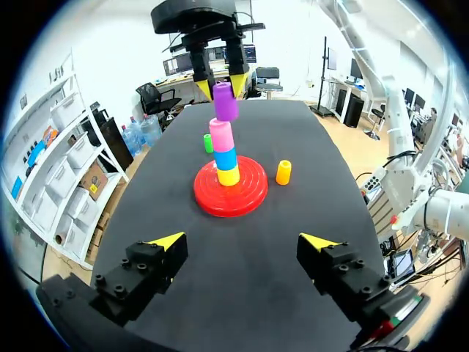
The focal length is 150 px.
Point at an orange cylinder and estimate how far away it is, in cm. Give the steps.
Pixel: (283, 172)
Edge pixels: (281, 185), (286, 159)
Size in the image = √((286 − 281)² + (185 − 159)²) = 26 px
Actual size ≈ 6.0 cm
Depth = focal length × actual size ÷ size in the image = 150 × 6.0 ÷ 26 = 34.6 cm
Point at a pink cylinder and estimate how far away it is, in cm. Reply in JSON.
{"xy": [220, 135], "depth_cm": 25.2}
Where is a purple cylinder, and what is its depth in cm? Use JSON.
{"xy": [225, 101], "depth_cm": 19.7}
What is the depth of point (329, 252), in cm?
6.1
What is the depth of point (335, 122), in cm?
197.1
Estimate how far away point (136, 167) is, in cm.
156.3
